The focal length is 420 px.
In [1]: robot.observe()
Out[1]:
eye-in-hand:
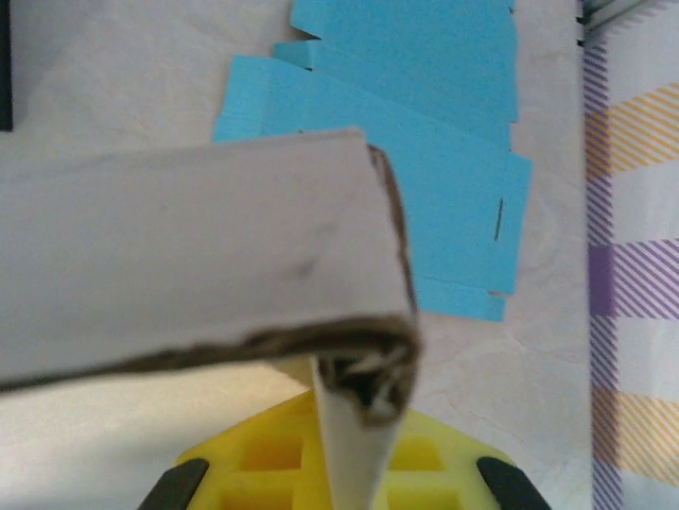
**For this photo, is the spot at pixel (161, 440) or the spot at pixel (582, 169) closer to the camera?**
The spot at pixel (161, 440).

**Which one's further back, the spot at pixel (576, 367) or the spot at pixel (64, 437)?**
The spot at pixel (576, 367).

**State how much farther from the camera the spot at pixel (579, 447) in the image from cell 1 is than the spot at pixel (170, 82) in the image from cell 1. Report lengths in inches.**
~6.1 inches.

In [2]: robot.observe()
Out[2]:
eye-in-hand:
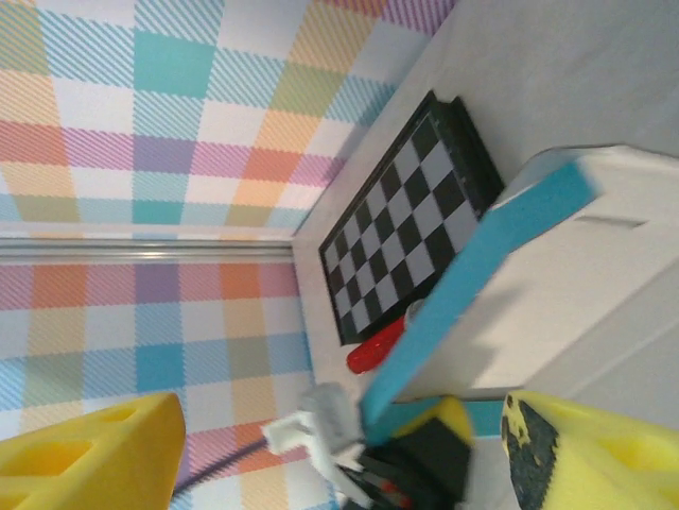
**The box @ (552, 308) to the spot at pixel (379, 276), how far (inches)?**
~12.7 inches.

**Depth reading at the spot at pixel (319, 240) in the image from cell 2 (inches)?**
~32.9 inches.

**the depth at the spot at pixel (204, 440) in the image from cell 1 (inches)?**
~10.8 inches.

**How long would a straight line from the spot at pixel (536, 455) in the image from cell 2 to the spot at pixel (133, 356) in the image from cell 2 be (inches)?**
~33.5 inches.

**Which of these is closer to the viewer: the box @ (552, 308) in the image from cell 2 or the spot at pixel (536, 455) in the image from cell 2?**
The spot at pixel (536, 455) in the image from cell 2.

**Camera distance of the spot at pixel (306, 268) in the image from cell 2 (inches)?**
~35.5 inches.

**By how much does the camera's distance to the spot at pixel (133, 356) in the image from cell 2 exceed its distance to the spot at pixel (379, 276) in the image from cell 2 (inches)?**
~9.2 inches.

